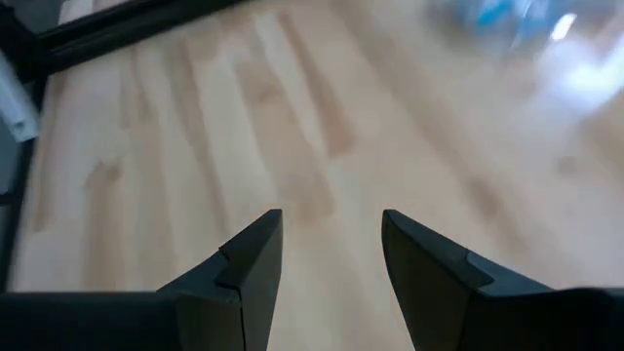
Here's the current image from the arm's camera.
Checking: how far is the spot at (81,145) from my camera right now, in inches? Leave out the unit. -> 13.2
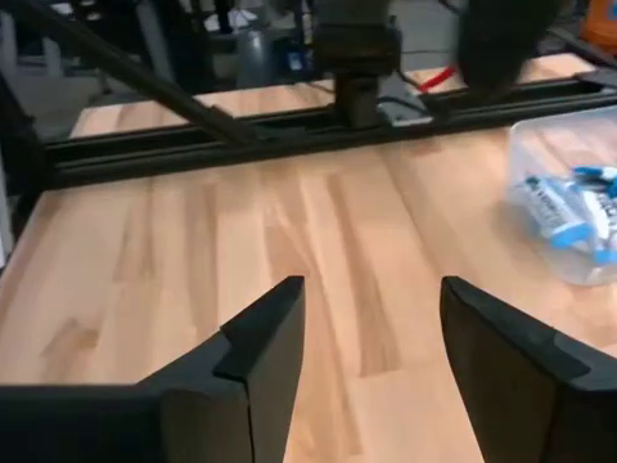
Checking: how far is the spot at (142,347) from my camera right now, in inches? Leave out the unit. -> 12.6
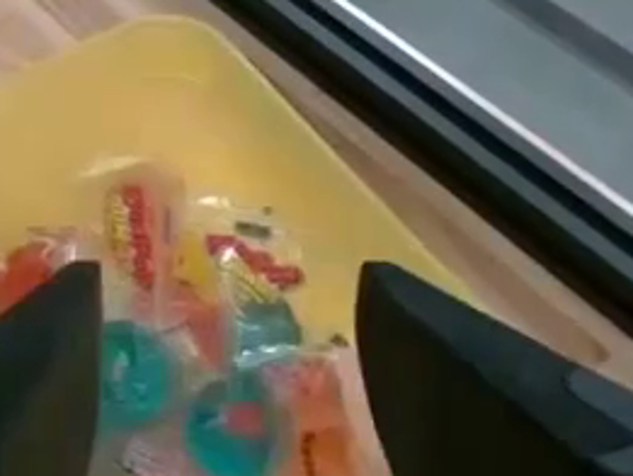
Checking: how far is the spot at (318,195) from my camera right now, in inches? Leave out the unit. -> 7.7
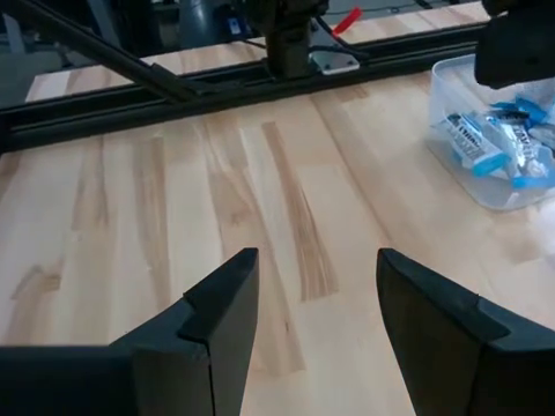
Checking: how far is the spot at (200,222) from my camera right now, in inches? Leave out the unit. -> 13.8
